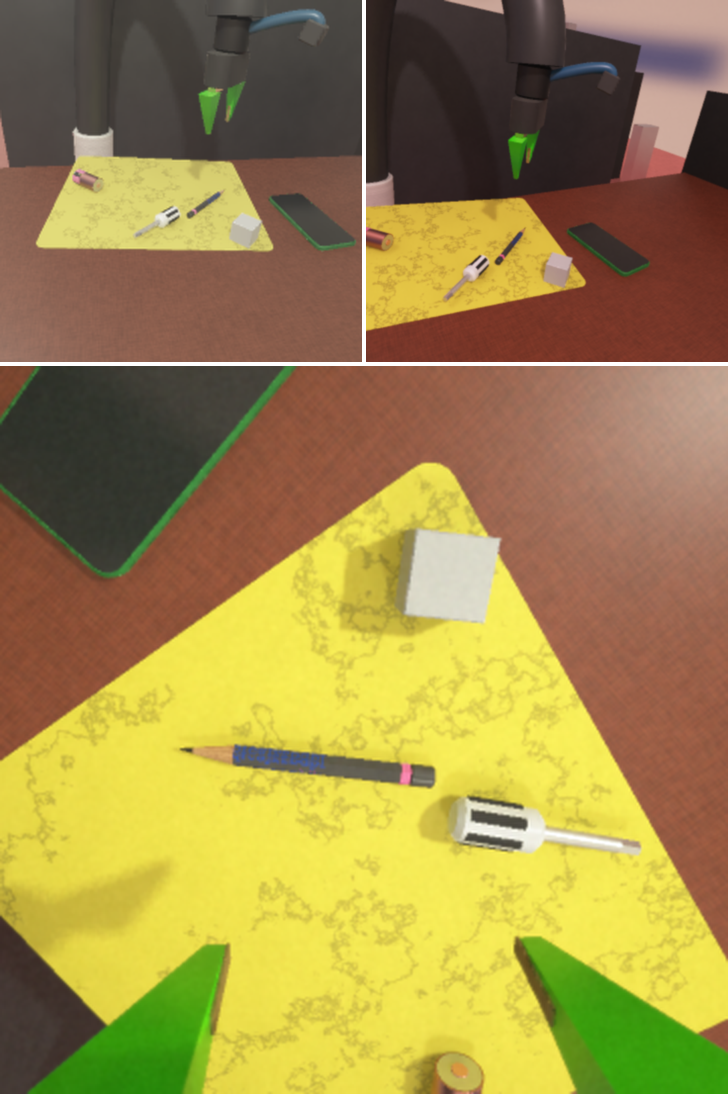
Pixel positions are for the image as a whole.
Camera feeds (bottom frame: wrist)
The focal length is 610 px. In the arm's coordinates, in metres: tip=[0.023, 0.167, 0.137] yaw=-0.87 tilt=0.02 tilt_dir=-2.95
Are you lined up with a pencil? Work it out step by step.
Pencil: at (320, 764)
Going straight down, the gripper lands at: (347, 744)
Offset right in the picture ≈ -0.014 m
Offset up in the picture ≈ -0.005 m
Picture right, in the arm's axes = (cos(yaw), sin(yaw)) = (cos(-0.87), sin(-0.87)) = (0.645, -0.764)
Picture up, in the arm's axes = (-sin(yaw), cos(yaw)) = (0.764, 0.645)
Move = offset right · picture right + offset up · picture up = -0.014 · (0.645, -0.764) + (-0.005) · (0.764, 0.645) = (-0.013, 0.007) m
Goal = tip + move = (0.023, 0.167) + (-0.013, 0.007) = (0.010, 0.174) m
Length of the move = √((-0.013)² + 0.007²) = 0.015 m
Lined up (within 0.02 m)? 0.015 < 0.02, so yes
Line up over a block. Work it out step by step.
Block: at (446, 574)
Going straight down, the gripper lands at: (347, 744)
Offset right in the picture ≈ 0.035 m
Offset up in the picture ≈ 0.078 m
Picture right, in the arm's axes = (cos(yaw), sin(yaw)) = (cos(-0.87), sin(-0.87)) = (0.645, -0.764)
Picture up, in the arm's axes = (-sin(yaw), cos(yaw)) = (0.764, 0.645)
Move = offset right · picture right + offset up · picture up = 0.035 · (0.645, -0.764) + 0.078 · (0.764, 0.645) = (0.082, 0.024) m
Goal = tip + move = (0.023, 0.167) + (0.082, 0.024) = (0.105, 0.191) m
Length of the move = √(0.082² + 0.024²) = 0.085 m
Lined up already (within 0.02 m)? 0.085 ≥ 0.02, so no
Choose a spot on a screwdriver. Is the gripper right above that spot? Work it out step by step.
Screwdriver: at (520, 829)
Going straight down, the gripper lands at: (347, 744)
Offset right in the picture ≈ 0.075 m
Offset up in the picture ≈ -0.034 m
Picture right, in the arm's axes = (cos(yaw), sin(yaw)) = (cos(-0.87), sin(-0.87)) = (0.645, -0.764)
Picture up, in the arm's axes = (-sin(yaw), cos(yaw)) = (0.764, 0.645)
Move = offset right · picture right + offset up · picture up = 0.075 · (0.645, -0.764) + (-0.034) · (0.764, 0.645) = (0.022, -0.079) m
Goal = tip + move = (0.023, 0.167) + (0.022, -0.079) = (0.045, 0.088) m
Length of the move = √(0.022² + (-0.079)²) = 0.082 m
Lined up (within 0.02 m)? 0.082 ≥ 0.02, so no
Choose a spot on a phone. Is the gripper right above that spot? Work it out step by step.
Phone: at (121, 448)
Going straight down, the gripper lands at: (347, 744)
Offset right in the picture ≈ -0.087 m
Offset up in the picture ≈ 0.127 m
Picture right, in the arm's axes = (cos(yaw), sin(yaw)) = (cos(-0.87), sin(-0.87)) = (0.645, -0.764)
Picture up, in the arm's axes = (-sin(yaw), cos(yaw)) = (0.764, 0.645)
Move = offset right · picture right + offset up · picture up = -0.087 · (0.645, -0.764) + 0.127 · (0.764, 0.645) = (0.041, 0.148) m
Goal = tip + move = (0.023, 0.167) + (0.041, 0.148) = (0.064, 0.315) m
Length of the move = √(0.041² + 0.148²) = 0.154 m
Lined up (within 0.02 m)? 0.154 ≥ 0.02, so no
